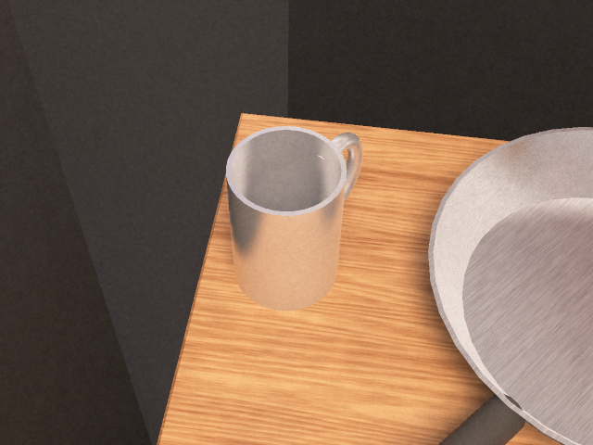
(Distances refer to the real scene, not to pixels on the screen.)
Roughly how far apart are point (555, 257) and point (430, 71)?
0.503 meters

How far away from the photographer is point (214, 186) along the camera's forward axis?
5.764 feet

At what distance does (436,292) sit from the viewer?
44.2 centimetres

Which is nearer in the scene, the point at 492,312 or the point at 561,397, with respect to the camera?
the point at 561,397

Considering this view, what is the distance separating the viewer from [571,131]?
0.522 metres

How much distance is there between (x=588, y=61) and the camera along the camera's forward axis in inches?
36.36

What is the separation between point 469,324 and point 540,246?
0.081 metres

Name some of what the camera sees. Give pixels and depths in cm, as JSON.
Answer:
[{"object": "mug", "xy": [289, 241], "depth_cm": 43.0}]

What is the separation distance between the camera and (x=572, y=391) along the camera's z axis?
0.450m

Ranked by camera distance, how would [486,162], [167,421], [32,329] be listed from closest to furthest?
[167,421]
[486,162]
[32,329]

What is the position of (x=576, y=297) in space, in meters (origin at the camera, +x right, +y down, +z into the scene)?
(0.174, 0.046, 0.490)

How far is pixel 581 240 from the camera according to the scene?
51.7cm

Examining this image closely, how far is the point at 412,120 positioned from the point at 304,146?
0.599 m

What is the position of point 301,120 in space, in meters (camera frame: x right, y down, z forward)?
(0.004, -0.076, 0.589)

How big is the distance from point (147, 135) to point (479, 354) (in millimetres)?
1488

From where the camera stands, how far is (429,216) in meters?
0.534

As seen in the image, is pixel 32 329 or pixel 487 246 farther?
pixel 32 329

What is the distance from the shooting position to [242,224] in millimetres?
435
